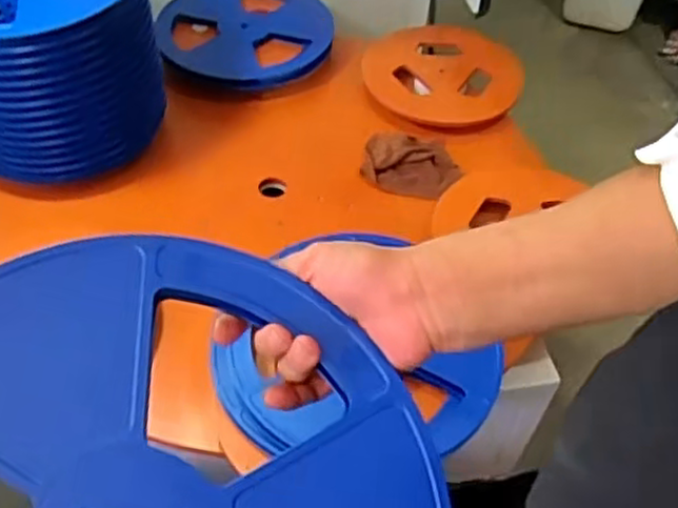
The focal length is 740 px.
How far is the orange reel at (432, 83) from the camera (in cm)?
129.4
